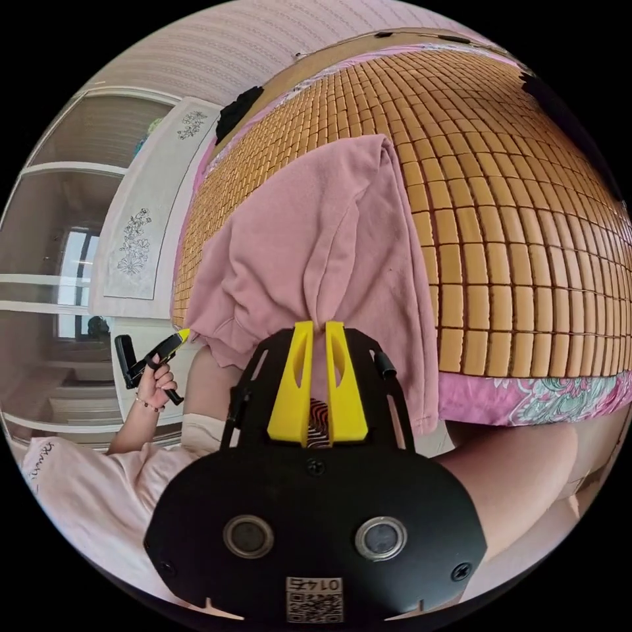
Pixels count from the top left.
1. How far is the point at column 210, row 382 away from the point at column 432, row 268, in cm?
My estimate is 56.1 cm.
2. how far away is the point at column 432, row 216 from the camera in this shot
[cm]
16.7 cm from the camera.
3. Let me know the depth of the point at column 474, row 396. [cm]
Looks like 14.7 cm.
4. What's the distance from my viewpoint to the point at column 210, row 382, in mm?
It's 458 mm away.
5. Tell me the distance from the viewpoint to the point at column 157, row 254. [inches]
Around 34.8 in.
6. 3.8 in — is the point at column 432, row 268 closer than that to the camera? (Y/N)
N.
